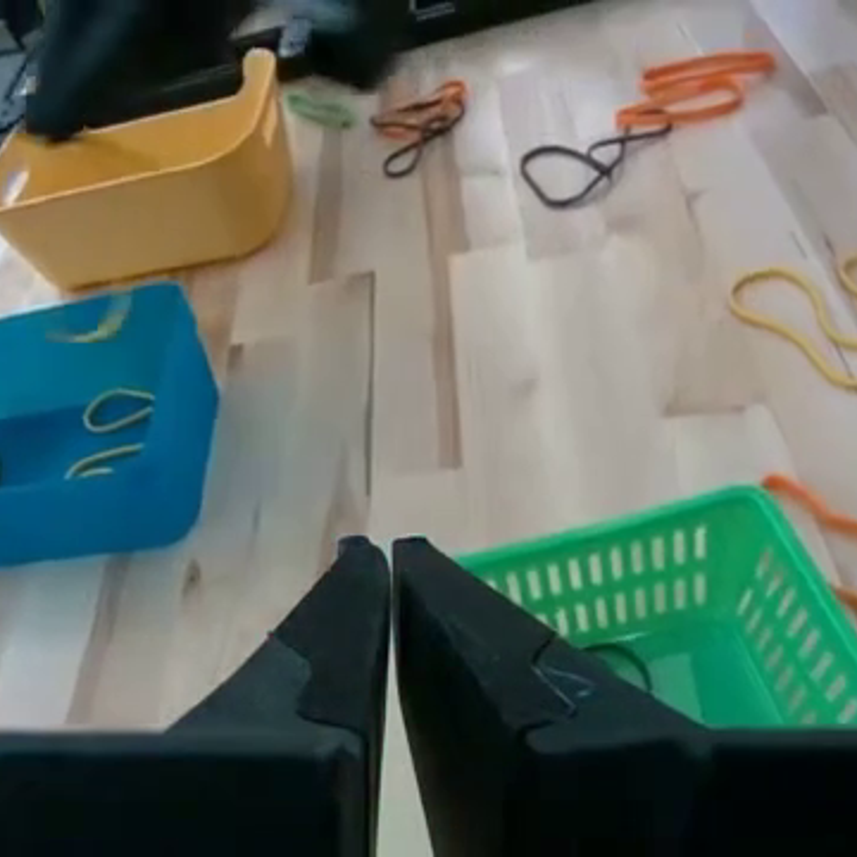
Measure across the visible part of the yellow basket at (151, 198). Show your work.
Actual size ≈ 19.0 cm
Edges: (6, 235), (283, 140)
Apparent size = √((283 − 6)² + (235 − 140)²) = 293 px
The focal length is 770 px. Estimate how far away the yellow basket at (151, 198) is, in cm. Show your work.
Depth = focal length × actual size / apparent size = 770 × 19.0 / 293 = 49.9 cm
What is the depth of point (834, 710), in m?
0.22
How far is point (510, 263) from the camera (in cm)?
43.1
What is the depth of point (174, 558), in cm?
36.8
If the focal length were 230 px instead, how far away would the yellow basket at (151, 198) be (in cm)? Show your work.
Depth = focal length × actual size / apparent size = 230 × 19.0 / 293 = 14.9 cm
